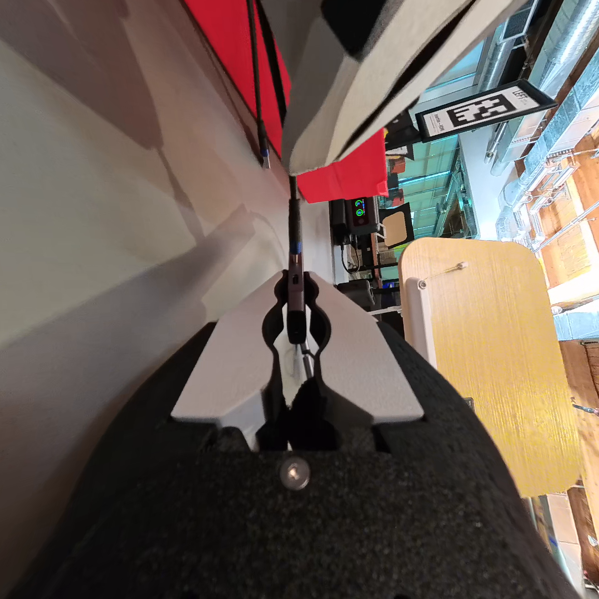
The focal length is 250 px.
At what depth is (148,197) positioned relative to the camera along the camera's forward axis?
111mm

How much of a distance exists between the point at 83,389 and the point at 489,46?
6974 mm

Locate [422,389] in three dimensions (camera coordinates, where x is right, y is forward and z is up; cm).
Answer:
(3.4, 7.0, -2.5)

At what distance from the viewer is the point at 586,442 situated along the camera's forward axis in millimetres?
3661

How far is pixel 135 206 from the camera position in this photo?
105 millimetres

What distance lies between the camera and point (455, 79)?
195.79 inches

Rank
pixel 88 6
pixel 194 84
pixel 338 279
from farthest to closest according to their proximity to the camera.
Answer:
pixel 338 279
pixel 194 84
pixel 88 6

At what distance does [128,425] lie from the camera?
0.062 metres

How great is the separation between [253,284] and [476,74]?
7248 mm

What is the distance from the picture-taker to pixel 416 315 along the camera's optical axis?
1.053 ft

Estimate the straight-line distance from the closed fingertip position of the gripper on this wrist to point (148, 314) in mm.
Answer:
81

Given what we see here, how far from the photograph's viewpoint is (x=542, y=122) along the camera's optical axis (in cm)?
371.0

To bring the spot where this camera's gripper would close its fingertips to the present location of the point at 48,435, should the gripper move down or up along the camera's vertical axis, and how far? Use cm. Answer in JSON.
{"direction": "down", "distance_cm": 5.4}

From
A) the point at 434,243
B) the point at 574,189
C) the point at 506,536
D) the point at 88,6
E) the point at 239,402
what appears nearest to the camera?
the point at 506,536

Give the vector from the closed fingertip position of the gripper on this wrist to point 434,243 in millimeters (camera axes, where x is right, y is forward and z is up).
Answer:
(196, 211, 65)

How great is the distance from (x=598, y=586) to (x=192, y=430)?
680.9 centimetres

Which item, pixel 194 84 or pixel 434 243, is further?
pixel 434 243

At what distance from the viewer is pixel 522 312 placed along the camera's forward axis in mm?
365

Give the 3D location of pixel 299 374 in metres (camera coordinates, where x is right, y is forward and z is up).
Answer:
(0.000, 0.257, -0.077)

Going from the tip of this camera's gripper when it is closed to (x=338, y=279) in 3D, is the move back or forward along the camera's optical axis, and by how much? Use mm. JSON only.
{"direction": "forward", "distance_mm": 354}

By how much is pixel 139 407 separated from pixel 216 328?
0.034m

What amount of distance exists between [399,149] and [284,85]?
364.8 cm

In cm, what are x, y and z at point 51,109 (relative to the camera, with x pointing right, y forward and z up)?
(-8.0, 8.0, 6.1)

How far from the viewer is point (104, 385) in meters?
0.086

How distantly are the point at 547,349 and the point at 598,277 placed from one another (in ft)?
12.426

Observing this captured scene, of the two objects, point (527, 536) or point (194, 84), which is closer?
point (527, 536)

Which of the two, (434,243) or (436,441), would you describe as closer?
(436,441)
